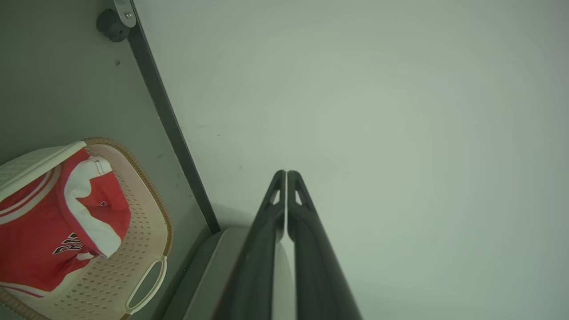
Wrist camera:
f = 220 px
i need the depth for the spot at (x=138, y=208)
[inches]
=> 17.6 inches.
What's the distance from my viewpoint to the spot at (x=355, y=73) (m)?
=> 0.501 meters.
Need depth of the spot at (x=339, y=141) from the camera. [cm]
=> 60.3 centimeters.
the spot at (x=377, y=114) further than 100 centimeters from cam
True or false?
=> False.
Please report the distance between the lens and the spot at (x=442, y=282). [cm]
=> 87.5 centimeters.
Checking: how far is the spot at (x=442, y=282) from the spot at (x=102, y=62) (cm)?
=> 135.9 centimeters.
